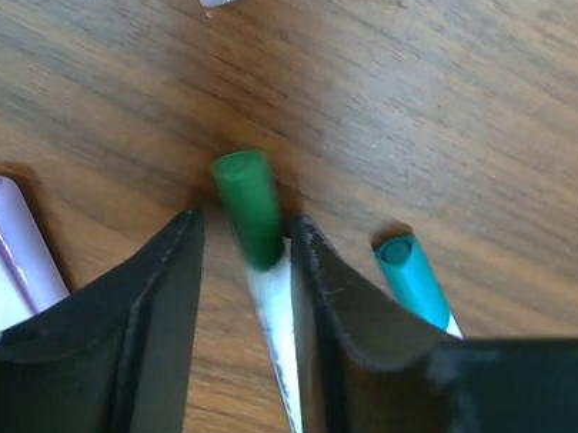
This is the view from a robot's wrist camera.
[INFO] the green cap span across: 0.5 inches
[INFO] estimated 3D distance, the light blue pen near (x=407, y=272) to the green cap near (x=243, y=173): 2.1 inches
